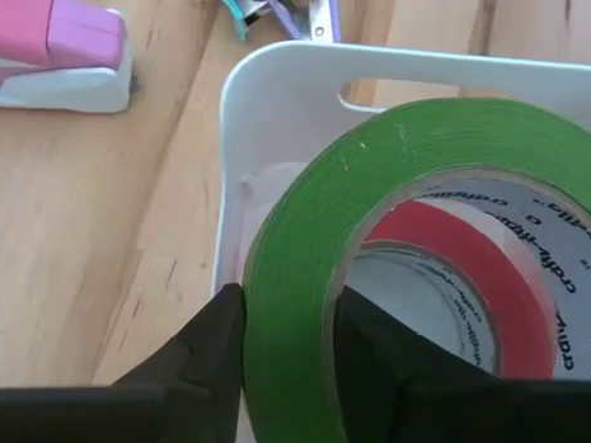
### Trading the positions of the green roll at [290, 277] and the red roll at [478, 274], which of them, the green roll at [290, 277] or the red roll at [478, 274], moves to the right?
the green roll

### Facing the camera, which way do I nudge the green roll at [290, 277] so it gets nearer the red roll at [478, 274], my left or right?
left

